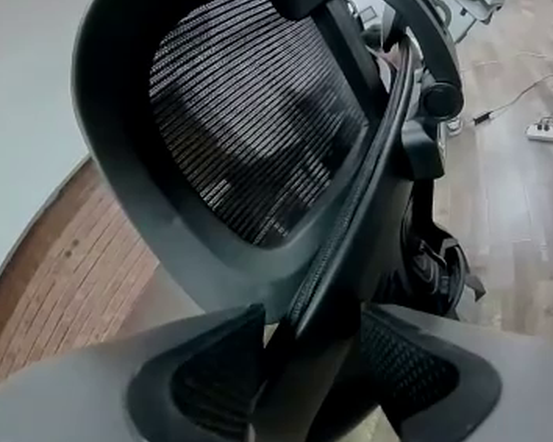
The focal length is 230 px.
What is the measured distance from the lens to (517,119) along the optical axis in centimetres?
95.2

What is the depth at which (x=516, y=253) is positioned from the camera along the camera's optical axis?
0.715 metres

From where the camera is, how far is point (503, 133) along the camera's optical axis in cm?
100.4

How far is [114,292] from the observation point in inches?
48.11

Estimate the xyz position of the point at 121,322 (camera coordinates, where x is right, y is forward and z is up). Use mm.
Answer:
(-885, 1220, -590)

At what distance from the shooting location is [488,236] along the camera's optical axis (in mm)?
855

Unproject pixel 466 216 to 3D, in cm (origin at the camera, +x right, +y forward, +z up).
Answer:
(97.9, 99.6, -0.4)

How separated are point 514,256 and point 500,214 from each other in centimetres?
24.1

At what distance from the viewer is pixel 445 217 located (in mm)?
1089

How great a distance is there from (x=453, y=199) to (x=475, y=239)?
0.305m

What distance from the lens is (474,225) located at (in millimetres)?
937

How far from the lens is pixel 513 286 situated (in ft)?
2.207

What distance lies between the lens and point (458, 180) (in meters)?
1.136

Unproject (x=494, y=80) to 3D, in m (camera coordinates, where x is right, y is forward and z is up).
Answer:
(1.791, 1.233, 1.128)

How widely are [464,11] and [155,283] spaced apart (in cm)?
158.3

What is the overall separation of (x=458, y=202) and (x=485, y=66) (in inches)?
65.28
